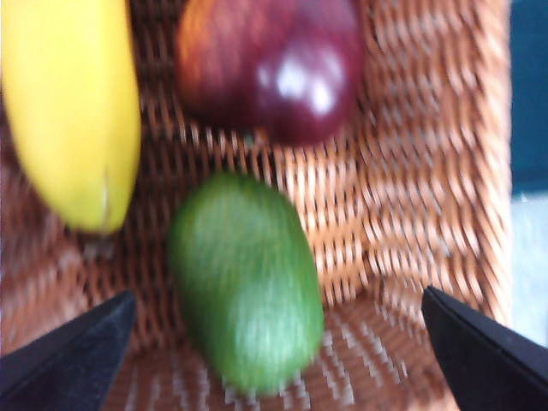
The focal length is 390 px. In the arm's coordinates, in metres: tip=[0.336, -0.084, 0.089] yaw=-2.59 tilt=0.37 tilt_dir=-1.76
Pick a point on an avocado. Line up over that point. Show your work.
Avocado: pixel (244, 283)
Going straight down, the gripper lands at: (281, 296)
Error right in the image ≈ -0.011 m
Error up in the image ≈ 0.005 m
Image right, in the arm's axes = (cos(yaw), sin(yaw)) = (cos(-2.59), sin(-2.59)) = (-0.852, -0.524)
Image up, in the arm's axes = (-sin(yaw), cos(yaw)) = (0.524, -0.852)
Move = error right × image right + error up × image up = -0.011 × (-0.852, -0.524) + 0.005 × (0.524, -0.852) = (0.012, 0.002) m
Target = tip + move = (0.336, -0.084) + (0.012, 0.002) = (0.348, -0.082) m
Length of the move = √(0.012² + 0.002²) = 0.012 m
Lined up before the move (within 0.02 m)? 0.012 < 0.02, so yes
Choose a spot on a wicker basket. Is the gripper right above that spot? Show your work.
Wicker basket: pixel (411, 171)
Going straight down, the gripper lands at: (281, 296)
Error right in the image ≈ 0.063 m
Error up in the image ≈ 0.040 m
Image right, in the arm's axes = (cos(yaw), sin(yaw)) = (cos(-2.59), sin(-2.59)) = (-0.852, -0.524)
Image up, in the arm's axes = (-sin(yaw), cos(yaw)) = (0.524, -0.852)
Move = error right × image right + error up × image up = 0.063 × (-0.852, -0.524) + 0.040 × (0.524, -0.852) = (-0.033, -0.067) m
Target = tip + move = (0.336, -0.084) + (-0.033, -0.067) = (0.303, -0.151) m
Length of the move = √((-0.033)² + (-0.067)²) = 0.075 m
Lined up (within 0.02 m)? 0.075 ≥ 0.02, so no
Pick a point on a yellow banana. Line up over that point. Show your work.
Yellow banana: pixel (72, 110)
Going straight down, the gripper lands at: (281, 296)
Error right in the image ≈ -0.060 m
Error up in the image ≈ 0.058 m
Image right, in the arm's axes = (cos(yaw), sin(yaw)) = (cos(-2.59), sin(-2.59)) = (-0.852, -0.524)
Image up, in the arm's axes = (-sin(yaw), cos(yaw)) = (0.524, -0.852)
Move = error right × image right + error up × image up = -0.060 × (-0.852, -0.524) + 0.058 × (0.524, -0.852) = (0.082, -0.018) m
Target = tip + move = (0.336, -0.084) + (0.082, -0.018) = (0.418, -0.102) m
Length of the move = √(0.082² + (-0.018)²) = 0.084 m
Lined up before the move (within 0.02 m)? 0.084 ≥ 0.02, so no
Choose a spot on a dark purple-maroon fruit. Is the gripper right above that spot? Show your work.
Dark purple-maroon fruit: pixel (279, 65)
Going straight down, the gripper lands at: (281, 296)
Error right in the image ≈ -0.001 m
Error up in the image ≈ 0.070 m
Image right, in the arm's axes = (cos(yaw), sin(yaw)) = (cos(-2.59), sin(-2.59)) = (-0.852, -0.524)
Image up, in the arm's axes = (-sin(yaw), cos(yaw)) = (0.524, -0.852)
Move = error right × image right + error up × image up = -0.001 × (-0.852, -0.524) + 0.070 × (0.524, -0.852) = (0.038, -0.059) m
Target = tip + move = (0.336, -0.084) + (0.038, -0.059) = (0.374, -0.143) m
Length of the move = √(0.038² + (-0.059)²) = 0.070 m
Lined up (within 0.02 m)? 0.070 ≥ 0.02, so no
